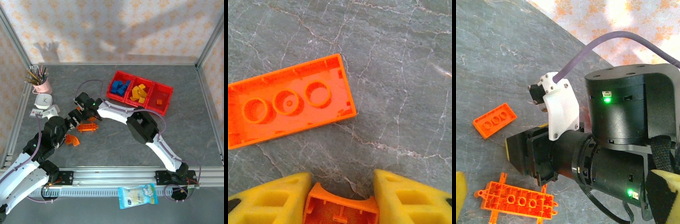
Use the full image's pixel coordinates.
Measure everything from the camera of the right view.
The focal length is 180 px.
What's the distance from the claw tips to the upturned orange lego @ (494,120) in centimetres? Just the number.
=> 21.5
